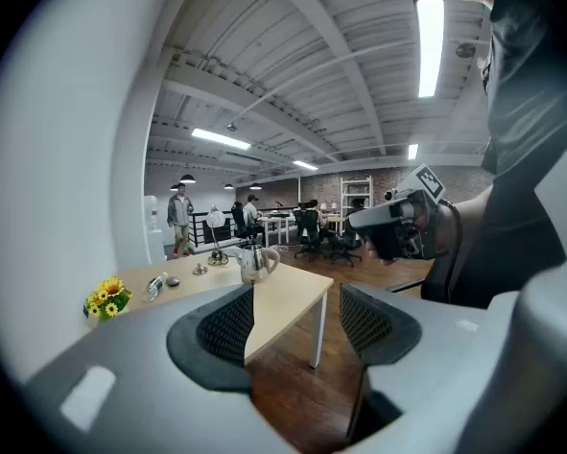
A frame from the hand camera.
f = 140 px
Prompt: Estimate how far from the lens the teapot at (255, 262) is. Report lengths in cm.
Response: Close to 73.1 cm.

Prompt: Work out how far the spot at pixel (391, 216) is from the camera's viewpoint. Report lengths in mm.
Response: 174 mm, roughly.

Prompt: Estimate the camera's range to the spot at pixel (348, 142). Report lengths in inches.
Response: The spot at pixel (348, 142) sits about 138.1 in away.

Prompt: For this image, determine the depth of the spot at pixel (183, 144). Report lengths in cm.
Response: Around 332.2 cm.

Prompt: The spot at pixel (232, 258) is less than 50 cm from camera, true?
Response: Nope

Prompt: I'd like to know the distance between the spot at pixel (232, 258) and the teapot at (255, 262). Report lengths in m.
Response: Just about 0.410 m.

